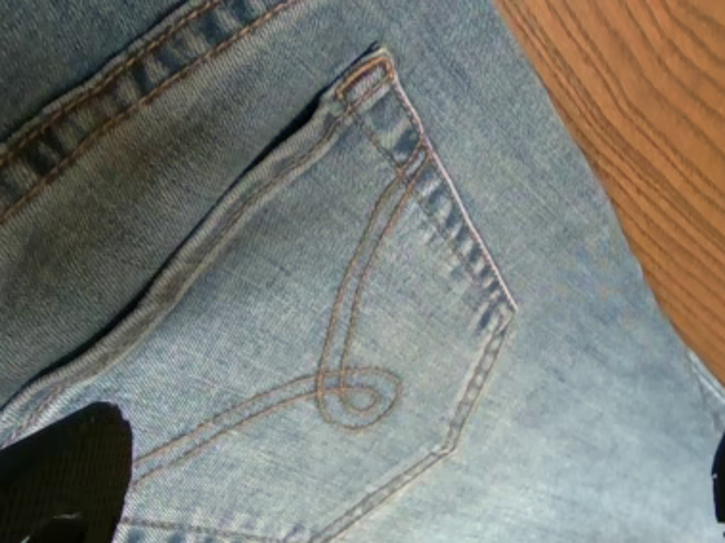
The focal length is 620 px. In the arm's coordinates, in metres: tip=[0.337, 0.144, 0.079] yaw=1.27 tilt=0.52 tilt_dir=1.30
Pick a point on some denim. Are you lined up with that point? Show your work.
Denim: pixel (209, 201)
Where the gripper would land: (253, 219)
Gap right in the picture ~ -0.011 m
Gap up in the picture ~ 0.007 m
Picture right, in the arm's axes = (cos(yaw), sin(yaw)) = (cos(1.27), sin(1.27)) = (0.296, 0.955)
Picture up, in the arm's axes = (-sin(yaw), cos(yaw)) = (-0.955, 0.296)
Move = gap right * picture right + gap up * picture up = -0.011 * (0.296, 0.955) + 0.007 * (-0.955, 0.296) = (-0.010, -0.008) m
Target = tip + move = (0.337, 0.144) + (-0.010, -0.008) = (0.327, 0.136) m
Length of the move = sqrt((-0.010)**2 + (-0.008)**2) = 0.013 m
Lined up (within 0.02 m)? 0.013 < 0.02, so yes
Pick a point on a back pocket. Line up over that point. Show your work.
Back pocket: pixel (295, 362)
Where the gripper would land: (253, 219)
Gap right in the picture ~ 0.007 m
Gap up in the picture ~ -0.051 m
Picture right, in the arm's axes = (cos(yaw), sin(yaw)) = (cos(1.27), sin(1.27)) = (0.296, 0.955)
Picture up, in the arm's axes = (-sin(yaw), cos(yaw)) = (-0.955, 0.296)
Move = gap right * picture right + gap up * picture up = 0.007 * (0.296, 0.955) + (-0.051) * (-0.955, 0.296) = (0.051, -0.008) m
Target = tip + move = (0.337, 0.144) + (0.051, -0.008) = (0.388, 0.136) m
Length of the move = sqrt(0.051**2 + (-0.008)**2) = 0.052 m
Lined up before moving (within 0.02 m)? 0.052 >= 0.02, so no
